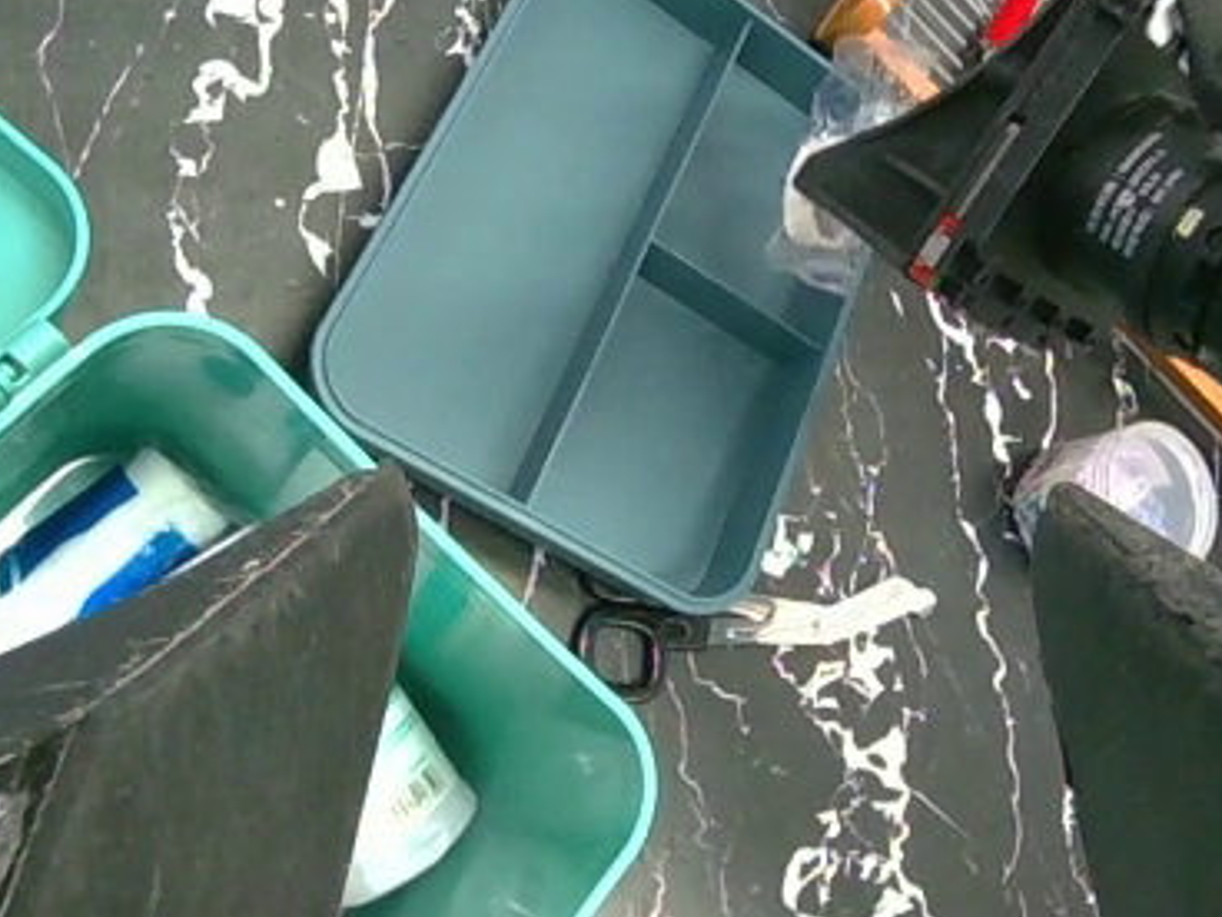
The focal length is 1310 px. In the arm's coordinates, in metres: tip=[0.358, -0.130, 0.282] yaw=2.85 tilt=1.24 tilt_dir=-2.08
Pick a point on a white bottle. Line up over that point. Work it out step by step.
White bottle: at (416, 805)
Going straight down, the gripper lands at: (229, 644)
Offset right in the picture ≈ 0.042 m
Offset up in the picture ≈ -0.042 m
Picture right, in the arm's axes = (cos(yaw), sin(yaw)) = (cos(2.85), sin(2.85)) = (-0.958, 0.287)
Picture up, in the arm's axes = (-sin(yaw), cos(yaw)) = (-0.287, -0.958)
Move = offset right × picture right + offset up × picture up = 0.042 × (-0.958, 0.287) + (-0.042) × (-0.287, -0.958) = (-0.028, 0.052) m
Target = tip + move = (0.358, -0.130) + (-0.028, 0.052) = (0.330, -0.078) m
Distance to move = √((-0.028)² + 0.052²) = 0.059 m
Lined up before the move (within 0.02 m)? 0.059 ≥ 0.02, so no
